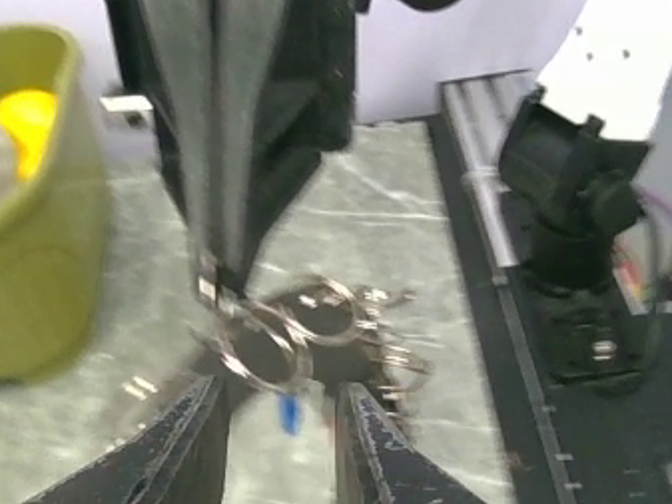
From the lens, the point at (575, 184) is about 49 cm away.
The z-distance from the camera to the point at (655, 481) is 47 cm.
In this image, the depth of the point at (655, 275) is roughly 58 cm.
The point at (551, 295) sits 58 cm from the camera.
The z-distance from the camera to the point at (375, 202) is 69 cm.
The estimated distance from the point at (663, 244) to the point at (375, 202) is 24 cm.
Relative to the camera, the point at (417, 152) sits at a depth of 74 cm.
